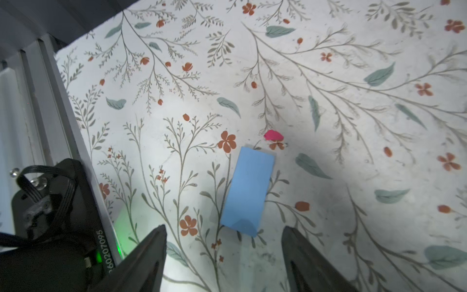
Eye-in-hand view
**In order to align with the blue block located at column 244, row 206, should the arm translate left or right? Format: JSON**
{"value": "right"}

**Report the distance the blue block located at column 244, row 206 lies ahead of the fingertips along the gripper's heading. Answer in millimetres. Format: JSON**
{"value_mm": 30}

